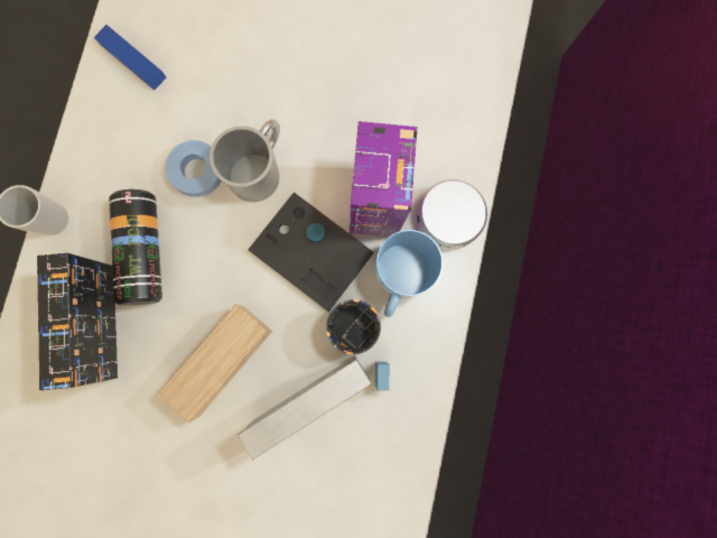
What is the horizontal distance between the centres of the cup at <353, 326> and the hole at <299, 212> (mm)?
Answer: 158 mm
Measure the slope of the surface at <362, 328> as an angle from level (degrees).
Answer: 0 deg
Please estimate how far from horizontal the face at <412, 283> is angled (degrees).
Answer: 0 deg
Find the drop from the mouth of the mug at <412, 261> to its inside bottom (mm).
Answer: 72 mm
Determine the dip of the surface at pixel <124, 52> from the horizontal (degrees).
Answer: 1 deg
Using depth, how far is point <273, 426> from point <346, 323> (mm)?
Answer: 160 mm
